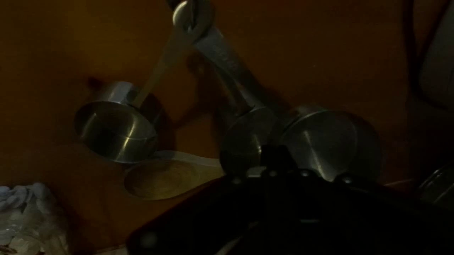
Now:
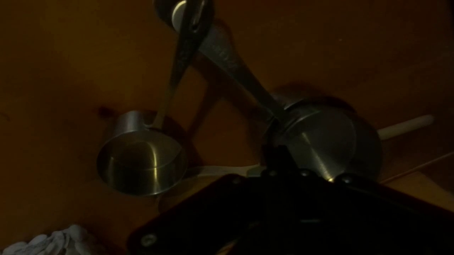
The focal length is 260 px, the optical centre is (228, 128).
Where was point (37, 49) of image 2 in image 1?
[42, 11]
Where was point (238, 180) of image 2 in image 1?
on the gripper
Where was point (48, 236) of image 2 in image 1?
[10, 189]
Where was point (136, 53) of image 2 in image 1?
[133, 35]
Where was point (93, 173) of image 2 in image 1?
[68, 136]
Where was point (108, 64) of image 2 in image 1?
[105, 39]
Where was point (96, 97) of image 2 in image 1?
[87, 66]
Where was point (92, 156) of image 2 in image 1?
[71, 120]
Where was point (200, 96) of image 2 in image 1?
[183, 86]
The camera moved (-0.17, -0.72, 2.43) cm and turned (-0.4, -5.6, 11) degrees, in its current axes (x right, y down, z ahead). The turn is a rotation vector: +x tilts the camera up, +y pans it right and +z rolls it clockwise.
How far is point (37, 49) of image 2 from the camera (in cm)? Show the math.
In image 1: (42, 11)
Lens distortion: small
Corrected for the turn = (42, 11) rotated by (0.4, 5.6, -11) degrees = (60, 49)
Disparity in x = 60 - 37 = 23 px
Pixels from centre = 60 - 228 = -168 px
Depth = (focal length · move right - pixels from centre · move ahead) / disparity = (260 · (-0.17) - (-168) · 2.43) / 23 = (-44.2 - (-408.24)) / 23 = 364.04 / 23 = 15.8 cm
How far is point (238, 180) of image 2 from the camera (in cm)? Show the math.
In image 1: it moves with the camera, so can't triangulate
Depth ≈ 11.9 cm
